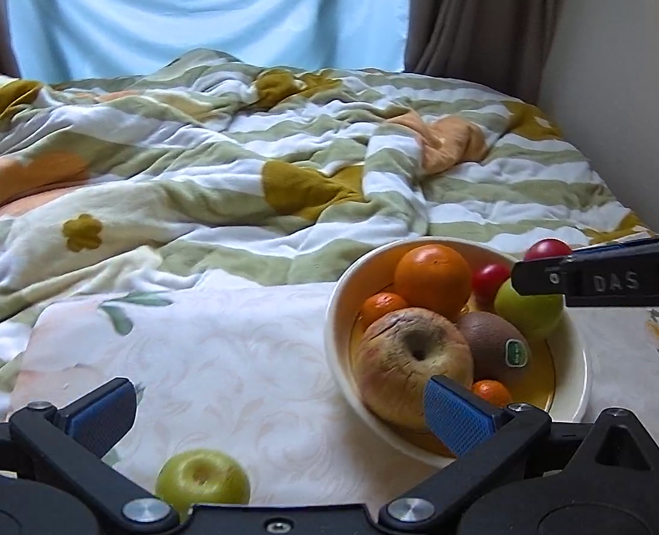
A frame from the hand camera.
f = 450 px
The camera sees the bowl at x=574, y=389 at a depth of 27.6 cm.
Between point x=631, y=105 and point x=616, y=289, the one that comes first in depth is point x=616, y=289.
From where the picture was taken, point x=30, y=493 is about 5.4 cm away.
From where the picture was taken, point x=72, y=423 is about 9.5 cm away.
Measured from the camera, the farther of point x=613, y=160 and point x=205, y=280 is point x=613, y=160.
The camera is separated from point x=513, y=296 by 30.6 cm.
